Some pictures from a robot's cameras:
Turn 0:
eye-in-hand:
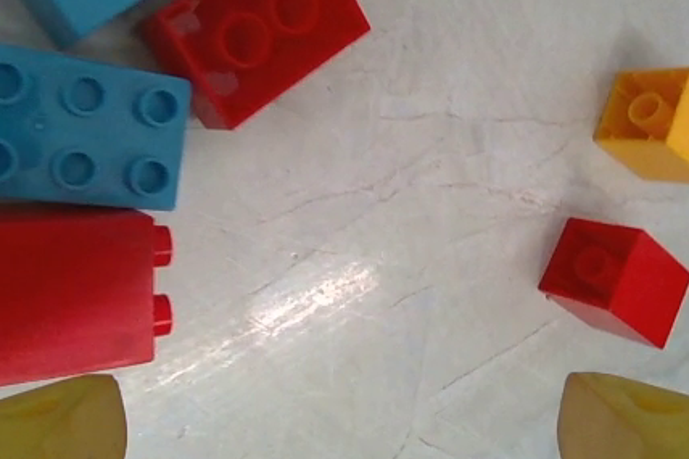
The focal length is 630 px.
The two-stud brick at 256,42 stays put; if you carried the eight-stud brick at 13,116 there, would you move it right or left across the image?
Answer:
right
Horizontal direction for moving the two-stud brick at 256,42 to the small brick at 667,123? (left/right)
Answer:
right
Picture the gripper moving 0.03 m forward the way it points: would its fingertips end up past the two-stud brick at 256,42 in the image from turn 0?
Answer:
no
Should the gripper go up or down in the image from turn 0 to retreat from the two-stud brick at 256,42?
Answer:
down
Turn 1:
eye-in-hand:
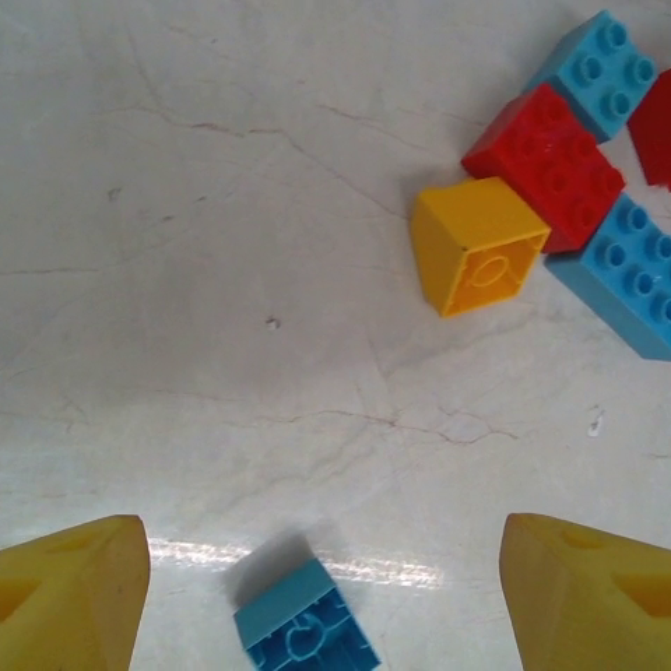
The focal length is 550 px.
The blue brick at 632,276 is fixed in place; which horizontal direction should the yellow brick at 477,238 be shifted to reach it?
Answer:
right
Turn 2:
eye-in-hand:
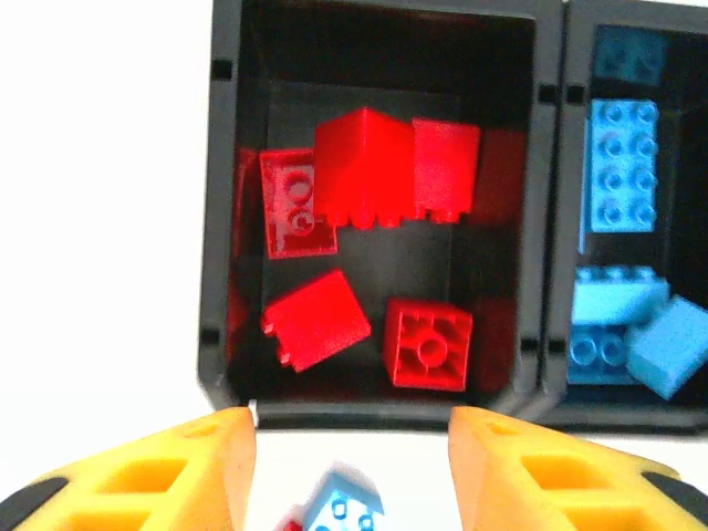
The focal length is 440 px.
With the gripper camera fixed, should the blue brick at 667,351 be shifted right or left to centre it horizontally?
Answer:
left
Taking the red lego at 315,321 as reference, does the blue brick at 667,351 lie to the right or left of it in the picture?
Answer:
right
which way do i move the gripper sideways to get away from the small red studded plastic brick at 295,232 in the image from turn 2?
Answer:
right
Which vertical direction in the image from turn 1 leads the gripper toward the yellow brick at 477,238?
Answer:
up
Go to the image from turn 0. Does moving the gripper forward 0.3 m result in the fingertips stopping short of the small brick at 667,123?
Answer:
no
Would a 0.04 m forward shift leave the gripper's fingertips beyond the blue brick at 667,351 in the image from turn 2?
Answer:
no
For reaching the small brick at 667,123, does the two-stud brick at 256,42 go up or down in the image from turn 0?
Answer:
down
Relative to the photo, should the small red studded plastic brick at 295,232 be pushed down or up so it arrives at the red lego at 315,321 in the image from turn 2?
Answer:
down
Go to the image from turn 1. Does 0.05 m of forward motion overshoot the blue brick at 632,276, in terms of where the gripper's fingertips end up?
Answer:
no
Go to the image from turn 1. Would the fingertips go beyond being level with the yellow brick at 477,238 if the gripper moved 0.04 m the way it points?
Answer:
no
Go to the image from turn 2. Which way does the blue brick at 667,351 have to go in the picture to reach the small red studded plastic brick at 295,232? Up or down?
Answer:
up
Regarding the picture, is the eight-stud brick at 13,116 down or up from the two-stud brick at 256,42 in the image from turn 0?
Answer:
down
